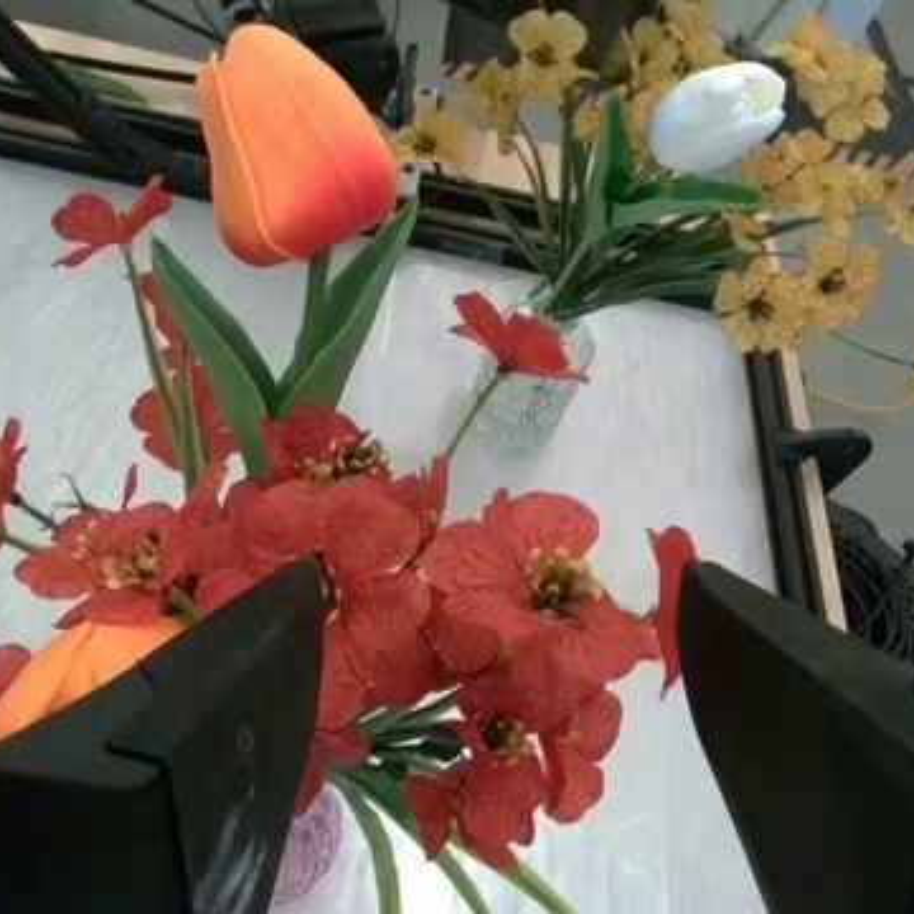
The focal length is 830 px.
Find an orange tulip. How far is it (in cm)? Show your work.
Pixel: (300, 156)
Opposite edges: (209, 154), (374, 123)
Apparent span = √((374 - 209)² + (154 - 123)²) = 168 px
Physical span ≈ 3.1 cm
Depth = focal length · physical span / apparent span = 830 · 3.1 / 168 = 15.3 cm
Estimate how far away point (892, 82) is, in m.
2.84
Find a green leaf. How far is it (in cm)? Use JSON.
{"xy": [356, 288], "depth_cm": 18.2}
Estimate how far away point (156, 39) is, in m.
0.75
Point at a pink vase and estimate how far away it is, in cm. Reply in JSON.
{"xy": [305, 861], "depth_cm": 37.6}
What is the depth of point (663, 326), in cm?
65.9
